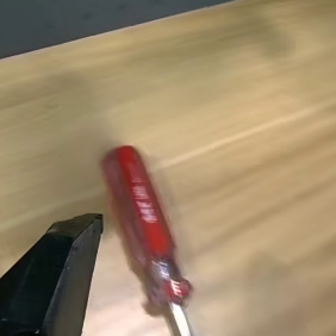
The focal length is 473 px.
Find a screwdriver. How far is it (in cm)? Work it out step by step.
Pixel: (142, 221)
Opposite edges: (137, 275), (176, 260)
Size in the image = sqrt((176 - 137)^2 + (275 - 260)^2) = 42 px
True size ≈ 2.2 cm
Depth = focal length * true size / size in the image = 473 * 2.2 / 42 = 24.8 cm
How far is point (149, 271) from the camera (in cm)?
23.1
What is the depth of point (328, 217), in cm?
25.9
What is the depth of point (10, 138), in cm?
25.8
